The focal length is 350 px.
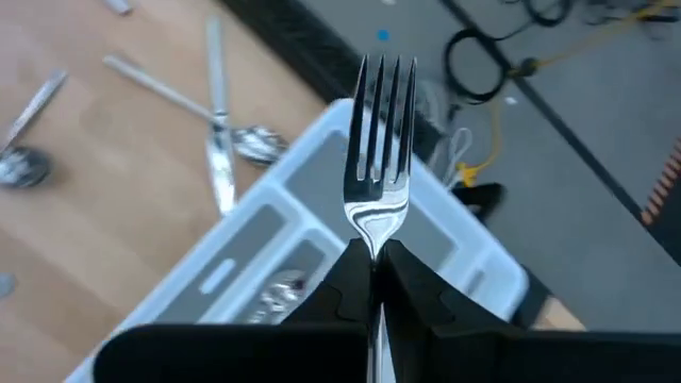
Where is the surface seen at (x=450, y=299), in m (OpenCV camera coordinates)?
(0.021, 0.021, 0.068)

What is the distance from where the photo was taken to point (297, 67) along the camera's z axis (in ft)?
1.278

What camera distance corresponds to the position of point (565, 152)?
1.706 m

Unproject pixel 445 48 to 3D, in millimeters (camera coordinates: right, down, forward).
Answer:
(424, -600, 1415)

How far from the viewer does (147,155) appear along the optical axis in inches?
13.49

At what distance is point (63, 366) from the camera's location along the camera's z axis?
11.96 inches

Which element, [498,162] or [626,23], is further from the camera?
[626,23]

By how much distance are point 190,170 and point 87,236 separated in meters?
0.110

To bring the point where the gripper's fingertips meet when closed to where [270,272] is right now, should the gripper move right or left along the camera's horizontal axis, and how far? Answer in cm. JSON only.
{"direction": "left", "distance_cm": 7.9}

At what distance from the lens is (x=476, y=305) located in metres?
0.066

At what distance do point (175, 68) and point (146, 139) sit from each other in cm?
8.1

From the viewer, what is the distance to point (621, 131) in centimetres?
185.1

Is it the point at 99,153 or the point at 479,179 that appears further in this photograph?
the point at 479,179

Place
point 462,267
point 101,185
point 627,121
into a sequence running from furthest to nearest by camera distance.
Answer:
1. point 627,121
2. point 462,267
3. point 101,185

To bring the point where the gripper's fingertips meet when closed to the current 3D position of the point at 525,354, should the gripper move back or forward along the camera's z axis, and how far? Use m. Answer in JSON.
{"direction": "back", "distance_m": 0.073}

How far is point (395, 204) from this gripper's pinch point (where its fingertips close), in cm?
1.6

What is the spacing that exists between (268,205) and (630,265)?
2.129 metres

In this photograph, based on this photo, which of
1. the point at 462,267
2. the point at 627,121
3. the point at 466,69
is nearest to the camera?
the point at 462,267

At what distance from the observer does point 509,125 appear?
1.614m

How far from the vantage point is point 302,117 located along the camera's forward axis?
0.392 metres

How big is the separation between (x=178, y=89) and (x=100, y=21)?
9.7 cm

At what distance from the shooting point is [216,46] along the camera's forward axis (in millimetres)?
371

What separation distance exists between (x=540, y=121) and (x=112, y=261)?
1.844m

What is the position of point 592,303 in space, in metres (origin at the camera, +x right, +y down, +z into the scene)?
(1.208, 0.530, 1.655)

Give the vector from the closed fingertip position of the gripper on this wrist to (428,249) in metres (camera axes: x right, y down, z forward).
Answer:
(0.092, 0.048, 0.305)

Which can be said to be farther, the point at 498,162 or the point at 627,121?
the point at 627,121

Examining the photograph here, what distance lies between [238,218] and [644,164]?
2.348m
